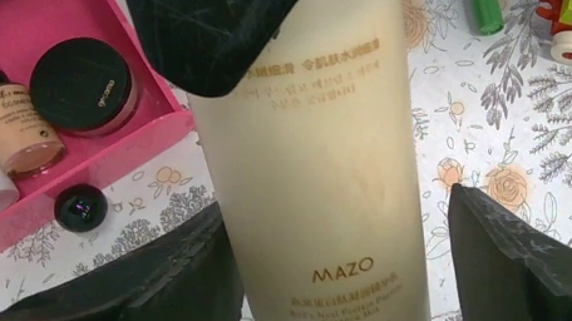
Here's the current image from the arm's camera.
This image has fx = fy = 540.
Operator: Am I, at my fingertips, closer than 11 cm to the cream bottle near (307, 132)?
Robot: Yes
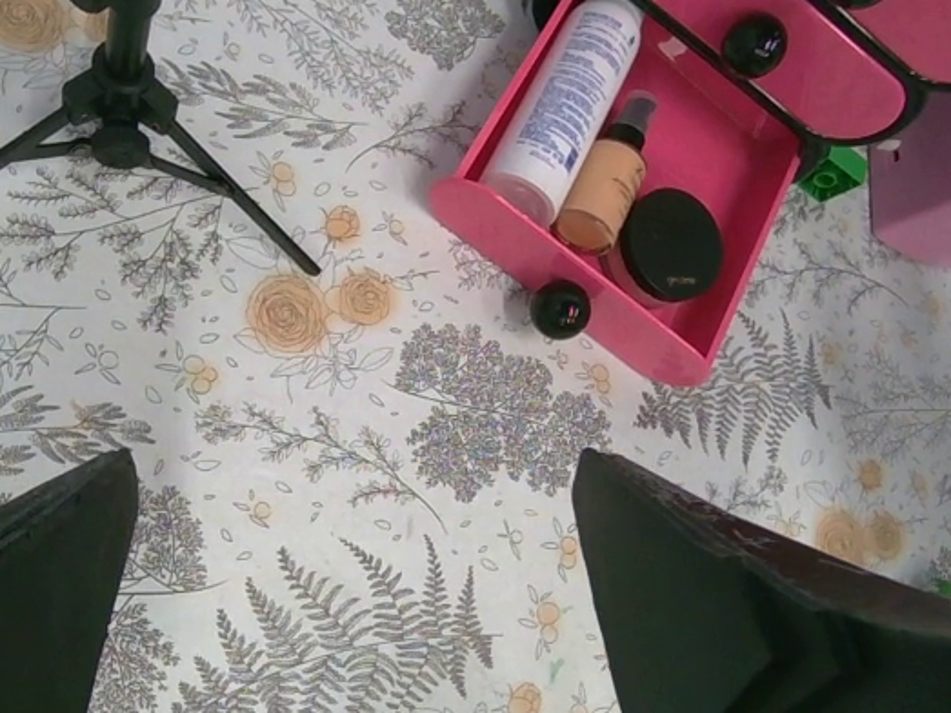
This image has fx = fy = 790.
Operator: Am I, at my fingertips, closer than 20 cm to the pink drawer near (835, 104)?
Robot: No
